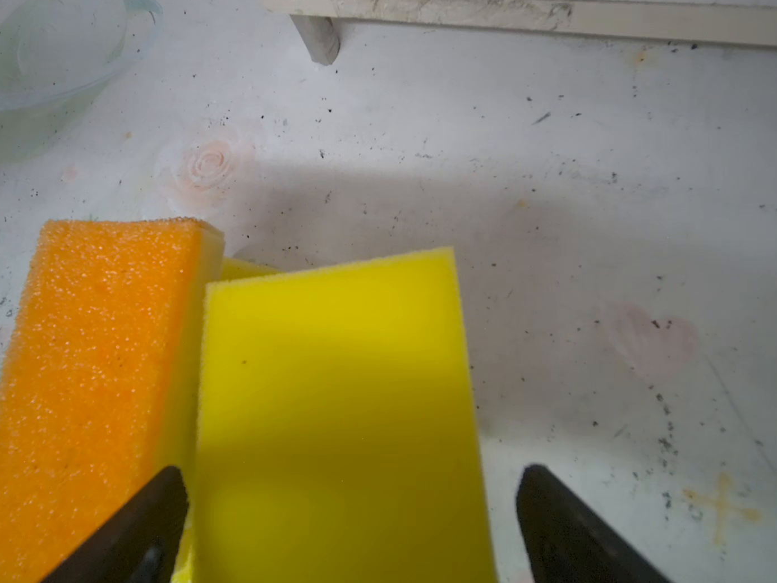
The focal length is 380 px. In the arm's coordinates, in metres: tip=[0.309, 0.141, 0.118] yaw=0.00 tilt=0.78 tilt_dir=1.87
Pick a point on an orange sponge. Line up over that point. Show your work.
Orange sponge: pixel (86, 358)
Spot straight below the gripper: (355, 482)
Gap right in the image ~ -0.096 m
Gap up in the image ~ 0.029 m
Image right, in the arm's axes = (cos(yaw), sin(yaw)) = (cos(0.00), sin(0.00)) = (1.000, 0.000)
Image up, in the arm's axes = (-sin(yaw), cos(yaw)) = (0.000, 1.000)
Move = gap right * image right + gap up * image up = -0.096 * (1.000, 0.000) + 0.029 * (0.000, 1.000) = (-0.096, 0.029) m
Target = tip + move = (0.309, 0.141) + (-0.096, 0.029) = (0.213, 0.170) m
Length of the move = sqrt((-0.096)**2 + 0.029**2) = 0.100 m
Lined up to begin with (within 0.02 m)? 0.100 >= 0.02, so no
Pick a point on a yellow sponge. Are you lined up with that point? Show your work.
Yellow sponge: pixel (336, 381)
Spot straight below the gripper: (355, 482)
Gap right in the image ~ -0.002 m
Gap up in the image ~ 0.022 m
Image right, in the arm's axes = (cos(yaw), sin(yaw)) = (cos(0.00), sin(0.00)) = (1.000, 0.000)
Image up, in the arm's axes = (-sin(yaw), cos(yaw)) = (0.000, 1.000)
Move = gap right * image right + gap up * image up = -0.002 * (1.000, 0.000) + 0.022 * (0.000, 1.000) = (-0.002, 0.022) m
Target = tip + move = (0.309, 0.141) + (-0.002, 0.022) = (0.307, 0.163) m
Length of the move = sqrt((-0.002)**2 + 0.022**2) = 0.022 m
Lined up (within 0.02 m)? 0.022 >= 0.02, so no
